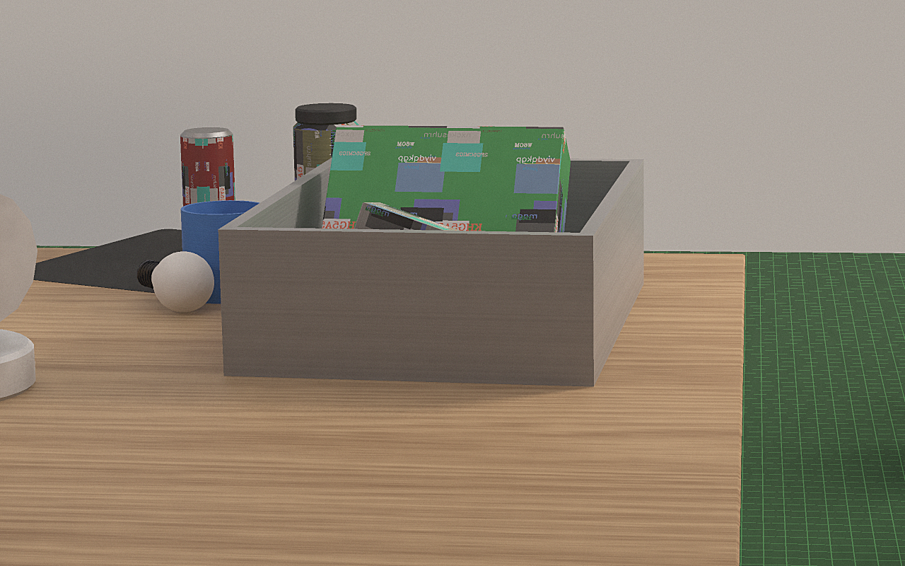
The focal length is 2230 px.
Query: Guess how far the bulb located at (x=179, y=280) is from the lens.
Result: 2.01 m.
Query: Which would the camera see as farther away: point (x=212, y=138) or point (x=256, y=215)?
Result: Point (x=212, y=138).
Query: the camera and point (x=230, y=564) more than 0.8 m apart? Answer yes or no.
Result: Yes.
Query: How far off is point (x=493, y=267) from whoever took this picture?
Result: 1.74 m.
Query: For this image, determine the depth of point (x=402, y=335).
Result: 1.77 m.
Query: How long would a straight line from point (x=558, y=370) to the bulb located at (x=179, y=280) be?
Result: 0.43 m.
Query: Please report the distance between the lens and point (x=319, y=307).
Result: 1.78 m.
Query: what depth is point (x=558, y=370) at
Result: 1.75 m.
